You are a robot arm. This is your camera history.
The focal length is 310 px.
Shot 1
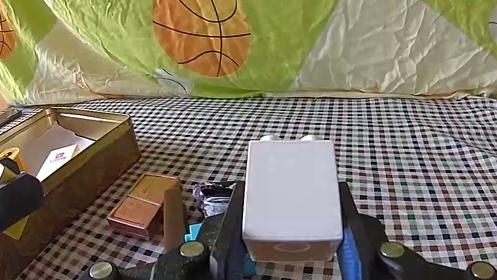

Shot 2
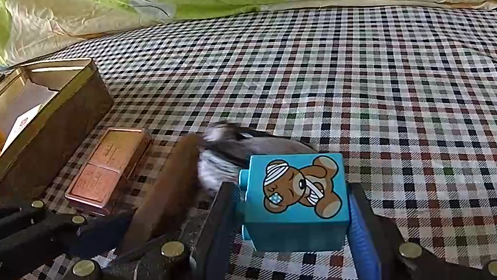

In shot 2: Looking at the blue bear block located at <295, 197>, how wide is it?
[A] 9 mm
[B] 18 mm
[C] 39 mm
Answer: [C] 39 mm
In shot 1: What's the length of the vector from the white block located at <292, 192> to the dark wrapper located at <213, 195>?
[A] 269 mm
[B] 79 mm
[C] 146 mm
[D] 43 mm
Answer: [C] 146 mm
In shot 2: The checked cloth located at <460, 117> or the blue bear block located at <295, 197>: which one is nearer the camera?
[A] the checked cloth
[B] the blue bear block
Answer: [B] the blue bear block
